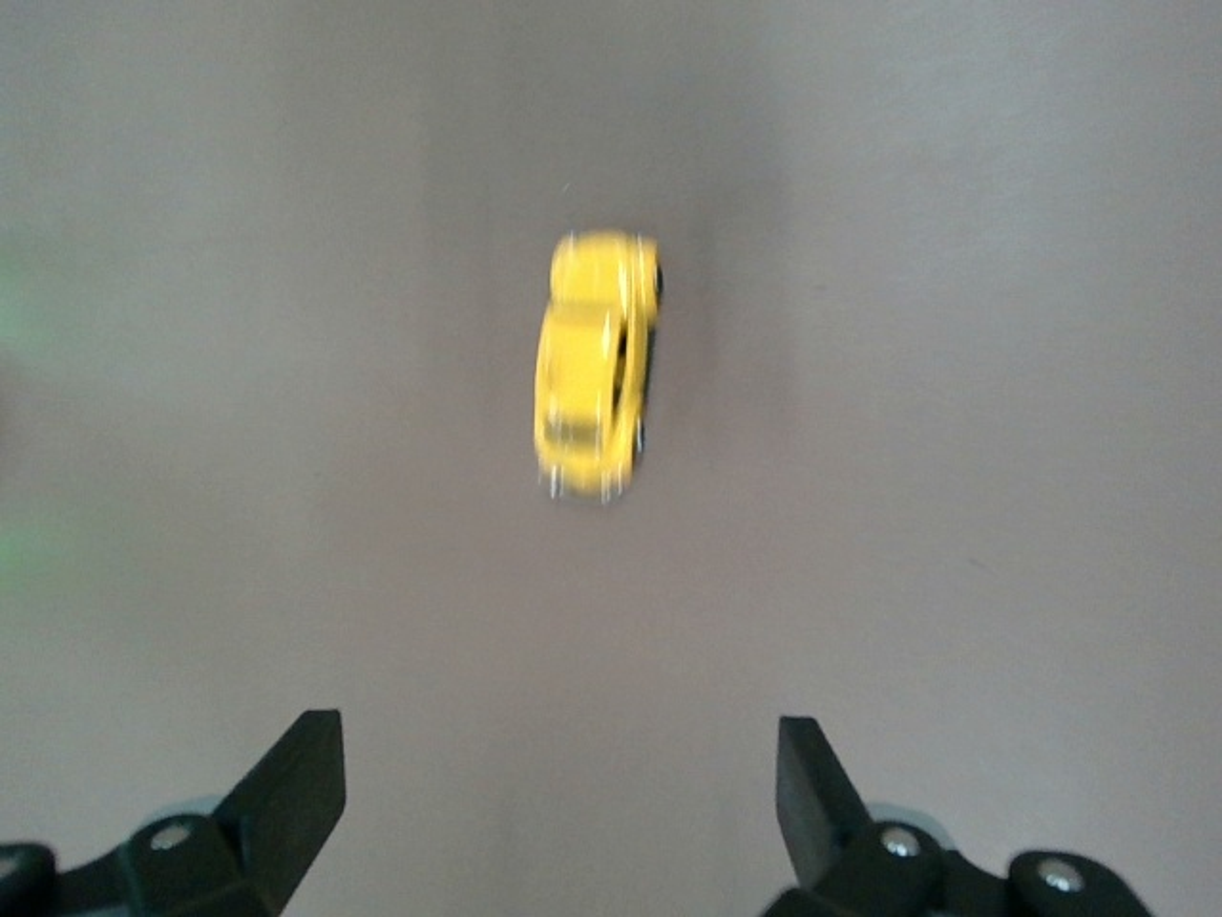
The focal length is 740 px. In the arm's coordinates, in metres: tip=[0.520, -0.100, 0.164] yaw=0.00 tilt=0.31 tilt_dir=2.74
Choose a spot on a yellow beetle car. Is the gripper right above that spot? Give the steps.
Yellow beetle car: pixel (596, 339)
Where the gripper would land: (697, 597)
Offset right in the image ≈ -0.031 m
Offset up in the image ≈ 0.109 m
Image right, in the arm's axes = (cos(yaw), sin(yaw)) = (cos(0.00), sin(0.00)) = (1.000, 0.000)
Image up, in the arm's axes = (-sin(yaw), cos(yaw)) = (0.000, 1.000)
Move = offset right × image right + offset up × image up = -0.031 × (1.000, 0.000) + 0.109 × (0.000, 1.000) = (-0.031, 0.109) m
Target = tip + move = (0.520, -0.100) + (-0.031, 0.109) = (0.489, 0.009) m
Length of the move = √((-0.031)² + 0.109²) = 0.113 m
Lined up (within 0.02 m)? 0.113 ≥ 0.02, so no
